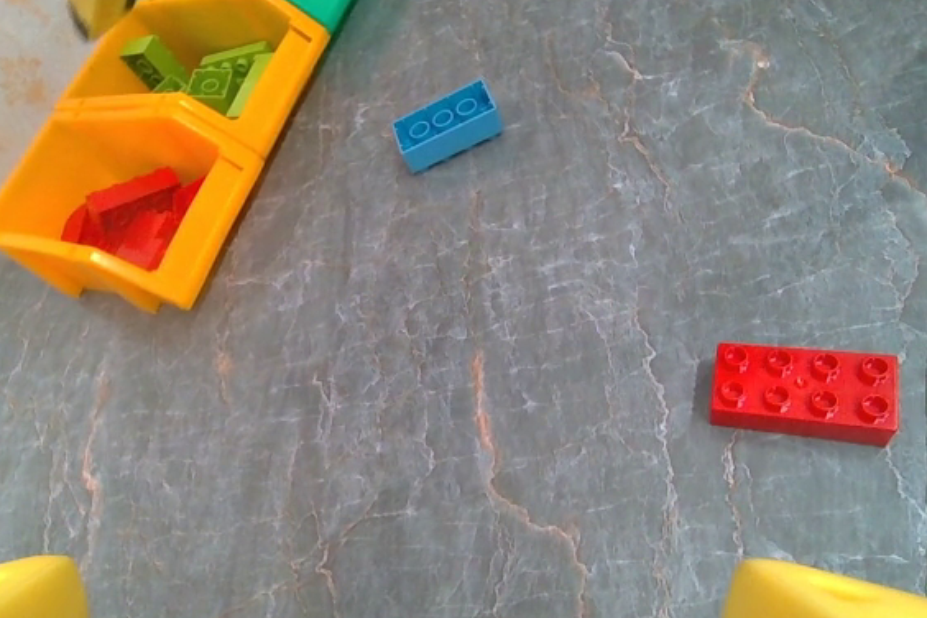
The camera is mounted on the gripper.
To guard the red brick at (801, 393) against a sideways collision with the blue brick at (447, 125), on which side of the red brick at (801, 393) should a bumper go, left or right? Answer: Left.
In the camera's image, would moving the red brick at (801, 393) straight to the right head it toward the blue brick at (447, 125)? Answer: No.
